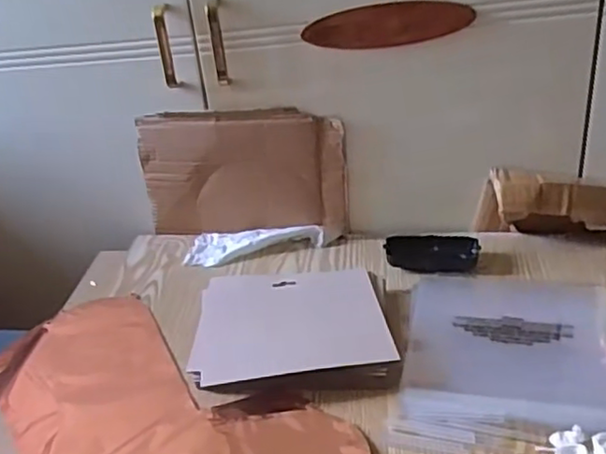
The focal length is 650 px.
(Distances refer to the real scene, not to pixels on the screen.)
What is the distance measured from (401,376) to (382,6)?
0.43 metres

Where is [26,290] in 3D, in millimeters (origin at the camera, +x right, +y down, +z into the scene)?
(-534, 122, 1210)

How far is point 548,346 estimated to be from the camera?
67.3cm

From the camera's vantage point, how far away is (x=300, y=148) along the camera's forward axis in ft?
2.83

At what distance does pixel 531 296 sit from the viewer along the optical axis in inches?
29.90

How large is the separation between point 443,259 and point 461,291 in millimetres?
63

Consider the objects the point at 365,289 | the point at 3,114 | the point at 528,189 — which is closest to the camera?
the point at 365,289

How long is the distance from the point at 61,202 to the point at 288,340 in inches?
31.29

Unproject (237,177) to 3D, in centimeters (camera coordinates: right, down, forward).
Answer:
(-9.3, -6.8, 89.8)

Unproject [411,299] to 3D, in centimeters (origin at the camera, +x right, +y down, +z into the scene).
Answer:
(12.2, 8.4, 75.5)

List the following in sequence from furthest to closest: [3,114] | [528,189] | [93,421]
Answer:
[3,114], [528,189], [93,421]

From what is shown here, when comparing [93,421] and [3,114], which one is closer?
[93,421]

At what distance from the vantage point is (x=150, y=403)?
649 millimetres

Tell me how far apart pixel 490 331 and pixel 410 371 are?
0.340 feet

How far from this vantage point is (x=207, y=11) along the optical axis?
781mm

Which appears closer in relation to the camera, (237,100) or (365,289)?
(365,289)

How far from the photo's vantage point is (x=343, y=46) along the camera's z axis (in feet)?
2.62

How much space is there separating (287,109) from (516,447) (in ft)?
1.57

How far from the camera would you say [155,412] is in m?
0.64

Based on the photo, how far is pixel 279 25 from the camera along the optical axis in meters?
0.81

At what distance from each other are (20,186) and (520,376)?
0.96m

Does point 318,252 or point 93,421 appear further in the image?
point 318,252

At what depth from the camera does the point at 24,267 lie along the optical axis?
1.21m
